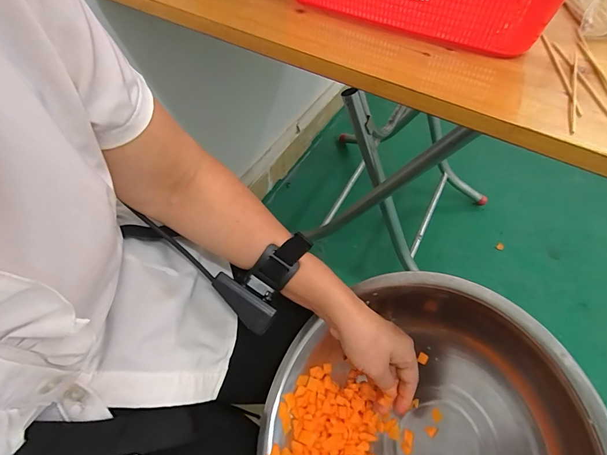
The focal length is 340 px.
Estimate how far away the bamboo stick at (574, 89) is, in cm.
32.6
